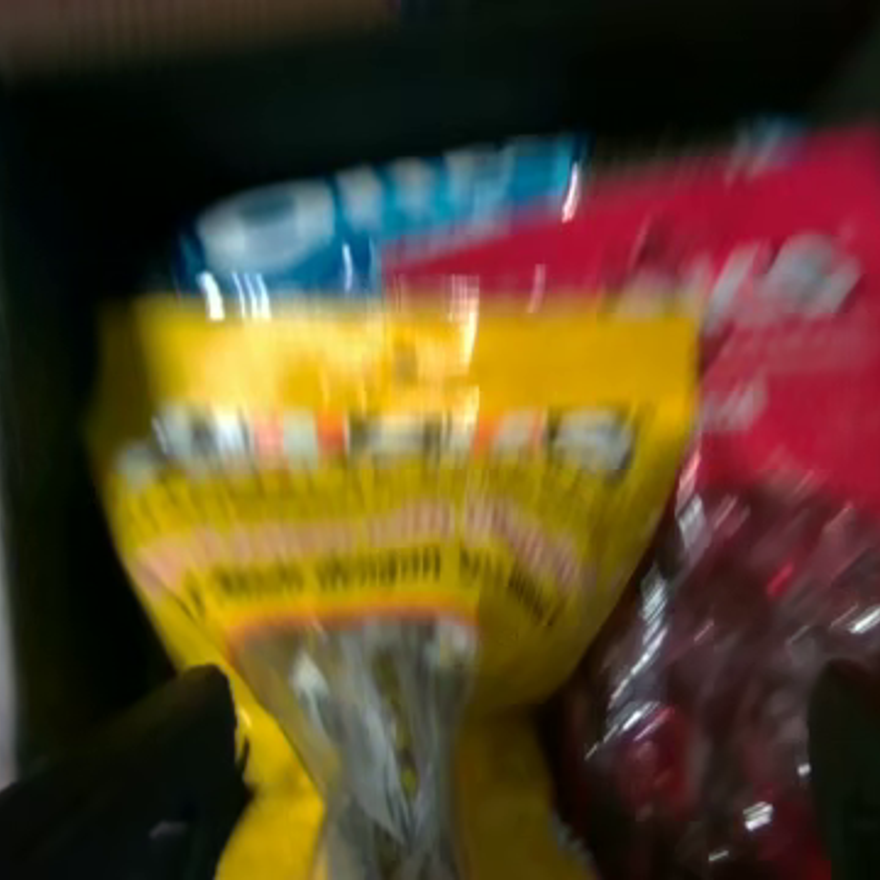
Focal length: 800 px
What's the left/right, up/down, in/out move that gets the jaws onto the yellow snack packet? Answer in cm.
left by 2.0 centimeters; up by 1.5 centimeters; forward by 4.0 centimeters

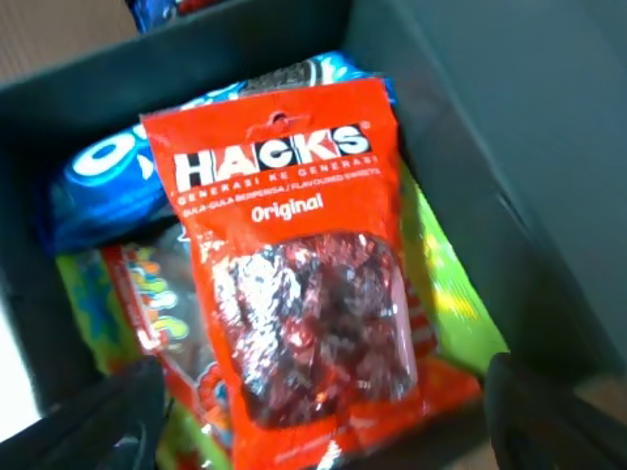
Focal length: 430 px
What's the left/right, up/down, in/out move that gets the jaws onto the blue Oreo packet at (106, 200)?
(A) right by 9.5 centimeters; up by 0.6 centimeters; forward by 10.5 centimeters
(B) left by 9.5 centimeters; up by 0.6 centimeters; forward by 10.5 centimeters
B

